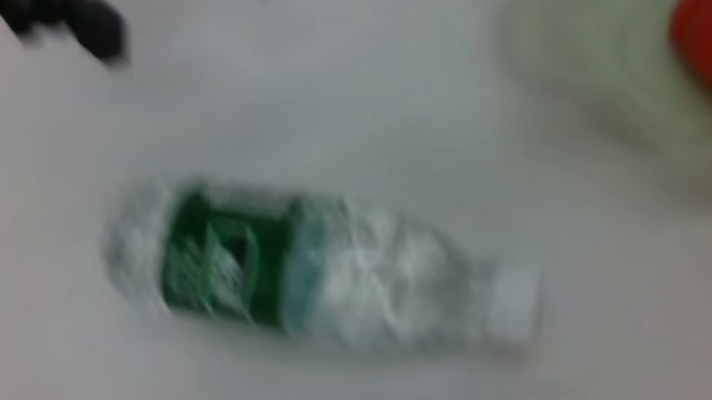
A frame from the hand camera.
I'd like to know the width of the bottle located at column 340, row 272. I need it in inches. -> Best guess: 2.4 inches.
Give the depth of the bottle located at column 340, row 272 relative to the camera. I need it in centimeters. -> The camera is 36.6 centimeters from the bottle located at column 340, row 272.
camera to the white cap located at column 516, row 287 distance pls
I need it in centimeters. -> The camera is 39.0 centimeters from the white cap located at column 516, row 287.
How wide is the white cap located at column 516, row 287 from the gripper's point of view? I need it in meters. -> Around 0.022 meters across.
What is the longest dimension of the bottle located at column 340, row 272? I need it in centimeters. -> Estimated 18.5 centimeters.
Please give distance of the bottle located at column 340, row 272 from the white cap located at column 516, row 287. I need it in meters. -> Around 0.079 meters, point to point.
